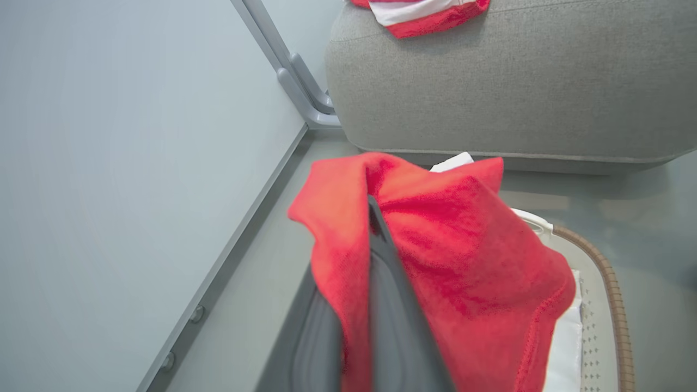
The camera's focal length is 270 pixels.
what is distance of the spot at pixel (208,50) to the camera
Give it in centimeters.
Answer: about 48 centimeters
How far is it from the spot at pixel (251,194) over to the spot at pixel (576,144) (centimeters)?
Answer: about 58 centimeters
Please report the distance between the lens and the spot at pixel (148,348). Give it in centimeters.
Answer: about 44 centimeters
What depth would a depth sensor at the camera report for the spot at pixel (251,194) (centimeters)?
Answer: about 60 centimeters
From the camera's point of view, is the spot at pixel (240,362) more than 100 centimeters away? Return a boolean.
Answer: false
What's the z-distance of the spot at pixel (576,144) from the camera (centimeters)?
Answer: about 34 centimeters
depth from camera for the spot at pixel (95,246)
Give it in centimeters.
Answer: about 36 centimeters
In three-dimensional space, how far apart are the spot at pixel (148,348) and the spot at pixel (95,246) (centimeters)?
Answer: about 21 centimeters
